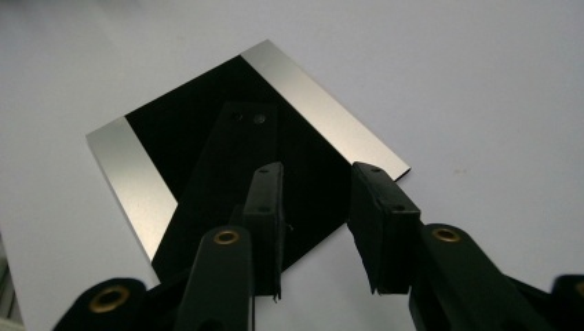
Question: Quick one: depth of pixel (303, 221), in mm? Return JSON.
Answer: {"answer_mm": 178}

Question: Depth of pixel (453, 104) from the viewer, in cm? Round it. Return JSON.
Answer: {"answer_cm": 22}

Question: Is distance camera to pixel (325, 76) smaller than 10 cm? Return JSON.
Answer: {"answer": false}

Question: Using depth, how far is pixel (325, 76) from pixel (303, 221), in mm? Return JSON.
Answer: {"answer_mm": 122}

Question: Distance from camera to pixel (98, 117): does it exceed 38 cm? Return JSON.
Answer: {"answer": false}

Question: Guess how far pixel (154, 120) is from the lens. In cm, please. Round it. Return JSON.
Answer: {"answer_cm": 22}

